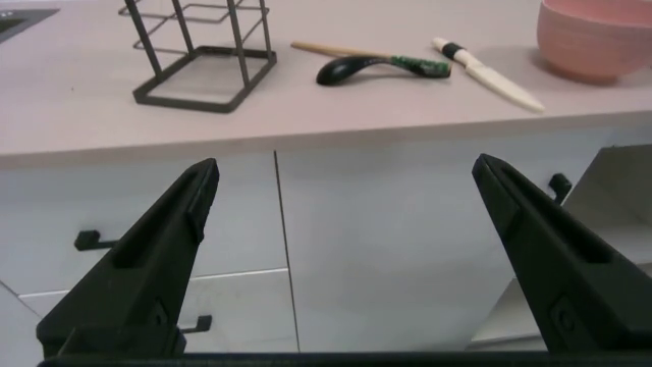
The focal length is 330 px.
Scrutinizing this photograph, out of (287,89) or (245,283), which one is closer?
(287,89)

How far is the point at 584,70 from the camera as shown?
383 millimetres

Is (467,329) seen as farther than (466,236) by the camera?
Yes

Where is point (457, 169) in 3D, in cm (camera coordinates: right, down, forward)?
(15.2, -2.0, 37.8)

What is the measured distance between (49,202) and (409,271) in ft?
1.501

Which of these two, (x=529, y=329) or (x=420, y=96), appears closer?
(x=420, y=96)

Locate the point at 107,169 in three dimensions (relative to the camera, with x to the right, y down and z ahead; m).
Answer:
(-0.207, -0.017, 0.315)

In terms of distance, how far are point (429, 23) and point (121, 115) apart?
51.7 cm

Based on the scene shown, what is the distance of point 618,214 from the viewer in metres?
0.715

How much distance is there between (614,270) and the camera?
0.251 feet

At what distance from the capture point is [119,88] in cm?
38.5

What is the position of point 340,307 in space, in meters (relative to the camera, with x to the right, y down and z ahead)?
(0.027, 0.199, 0.552)

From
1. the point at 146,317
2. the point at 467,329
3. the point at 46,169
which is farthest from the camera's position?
the point at 467,329

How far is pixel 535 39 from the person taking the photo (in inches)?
20.47

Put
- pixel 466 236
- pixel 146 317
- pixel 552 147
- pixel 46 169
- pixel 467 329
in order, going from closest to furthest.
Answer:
1. pixel 146 317
2. pixel 46 169
3. pixel 552 147
4. pixel 466 236
5. pixel 467 329

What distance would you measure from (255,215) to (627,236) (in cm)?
75.9

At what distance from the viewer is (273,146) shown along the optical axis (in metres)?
0.311

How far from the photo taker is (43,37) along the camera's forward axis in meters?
0.538

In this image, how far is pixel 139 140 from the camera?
0.992ft

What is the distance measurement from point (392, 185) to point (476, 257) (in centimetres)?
22.8

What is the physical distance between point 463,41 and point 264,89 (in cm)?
33.3

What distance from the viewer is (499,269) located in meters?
0.542

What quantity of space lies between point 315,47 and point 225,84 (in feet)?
0.506
